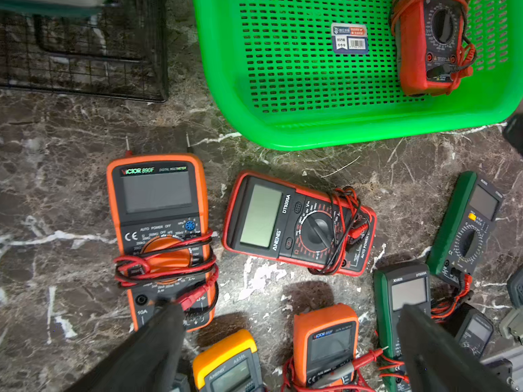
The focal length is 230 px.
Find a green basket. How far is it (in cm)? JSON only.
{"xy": [301, 97], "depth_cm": 28.3}
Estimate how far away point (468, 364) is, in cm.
6.5
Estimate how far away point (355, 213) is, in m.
0.274
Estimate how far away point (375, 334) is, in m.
0.353
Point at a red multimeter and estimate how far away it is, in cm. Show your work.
Position in the image: (285, 224)
Edge pixels: (293, 263), (306, 188)
Size in pixels = √((306 − 293)² + (263 − 188)²) = 76 px
Actual size ≈ 8.3 cm
Distance = focal length × actual size ÷ size in pixels = 230 × 8.3 ÷ 76 = 25.1 cm
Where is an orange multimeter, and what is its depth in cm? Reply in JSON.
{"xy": [167, 269], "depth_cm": 21.1}
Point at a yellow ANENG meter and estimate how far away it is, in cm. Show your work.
Position in the image: (226, 367)
Edge pixels: (193, 370), (258, 359)
Size in pixels = √((258 − 193)² + (370 − 359)²) = 66 px
Actual size ≈ 7.0 cm
Distance = focal length × actual size ÷ size in pixels = 230 × 7.0 ÷ 66 = 24.4 cm
